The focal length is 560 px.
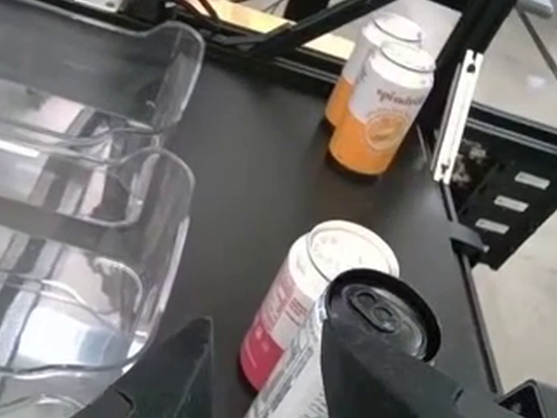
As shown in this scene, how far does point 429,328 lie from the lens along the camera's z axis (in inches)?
10.14

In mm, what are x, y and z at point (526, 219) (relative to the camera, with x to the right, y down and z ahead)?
(361, 17, 866)

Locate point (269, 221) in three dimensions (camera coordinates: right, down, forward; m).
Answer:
(-0.010, 0.012, 0.524)

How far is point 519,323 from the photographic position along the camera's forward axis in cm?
194.1

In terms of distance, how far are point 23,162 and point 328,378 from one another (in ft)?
1.43

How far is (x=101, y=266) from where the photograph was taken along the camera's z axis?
417mm

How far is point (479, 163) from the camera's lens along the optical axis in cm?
82.2

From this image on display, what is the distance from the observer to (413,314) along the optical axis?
261mm

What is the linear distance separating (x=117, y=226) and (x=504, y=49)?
397.4cm

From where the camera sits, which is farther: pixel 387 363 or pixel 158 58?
pixel 158 58

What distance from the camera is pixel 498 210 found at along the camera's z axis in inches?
33.60

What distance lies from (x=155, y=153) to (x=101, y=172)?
0.381 ft

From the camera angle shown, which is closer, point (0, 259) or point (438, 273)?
point (0, 259)

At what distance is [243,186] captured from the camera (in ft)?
1.80

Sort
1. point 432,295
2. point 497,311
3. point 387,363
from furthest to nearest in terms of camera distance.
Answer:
point 497,311 → point 432,295 → point 387,363

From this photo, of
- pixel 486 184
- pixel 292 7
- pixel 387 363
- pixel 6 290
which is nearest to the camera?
pixel 387 363

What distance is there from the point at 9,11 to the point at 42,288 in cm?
39.6

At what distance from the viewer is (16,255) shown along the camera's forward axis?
395 millimetres

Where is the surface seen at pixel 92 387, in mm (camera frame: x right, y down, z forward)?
(-82, 79, 236)

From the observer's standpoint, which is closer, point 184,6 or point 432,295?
point 432,295

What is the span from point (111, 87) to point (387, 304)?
44.0 centimetres

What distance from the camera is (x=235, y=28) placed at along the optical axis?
2.531 ft

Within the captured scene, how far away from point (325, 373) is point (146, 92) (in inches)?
21.67
